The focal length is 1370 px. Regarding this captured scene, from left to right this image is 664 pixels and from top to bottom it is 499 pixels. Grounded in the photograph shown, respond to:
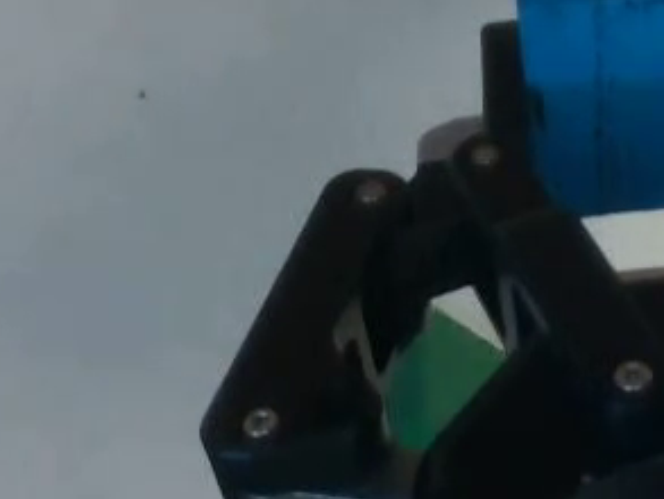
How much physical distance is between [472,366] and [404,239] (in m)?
0.291

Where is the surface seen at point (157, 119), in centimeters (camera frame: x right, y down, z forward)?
(-5.1, -3.9, 41.7)

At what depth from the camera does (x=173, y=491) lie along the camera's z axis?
543mm

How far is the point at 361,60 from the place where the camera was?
39.7cm

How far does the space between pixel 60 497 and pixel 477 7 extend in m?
0.273

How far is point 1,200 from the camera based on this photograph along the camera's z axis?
0.442 meters

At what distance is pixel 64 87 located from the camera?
410 mm

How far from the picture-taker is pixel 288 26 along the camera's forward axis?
0.391 meters

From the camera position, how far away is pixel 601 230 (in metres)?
0.437

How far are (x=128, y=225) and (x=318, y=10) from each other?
0.341 feet

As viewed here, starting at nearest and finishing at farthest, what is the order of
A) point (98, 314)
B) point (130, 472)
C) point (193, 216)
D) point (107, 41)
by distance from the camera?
1. point (107, 41)
2. point (193, 216)
3. point (98, 314)
4. point (130, 472)

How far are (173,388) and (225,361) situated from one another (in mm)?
24

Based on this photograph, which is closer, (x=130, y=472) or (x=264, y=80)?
(x=264, y=80)

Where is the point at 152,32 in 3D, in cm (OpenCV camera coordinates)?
(-5.0, -6.1, 39.5)

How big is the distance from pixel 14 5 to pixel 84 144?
50 mm

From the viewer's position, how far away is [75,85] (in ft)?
1.345

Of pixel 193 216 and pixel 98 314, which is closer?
pixel 193 216

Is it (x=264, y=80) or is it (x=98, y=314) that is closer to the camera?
(x=264, y=80)

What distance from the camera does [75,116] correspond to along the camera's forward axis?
418mm

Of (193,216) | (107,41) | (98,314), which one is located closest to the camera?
(107,41)

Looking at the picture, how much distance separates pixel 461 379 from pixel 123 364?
121mm

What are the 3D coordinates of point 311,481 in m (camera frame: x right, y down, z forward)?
(-0.002, 0.025, 0.152)

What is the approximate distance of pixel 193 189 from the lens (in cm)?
43.5
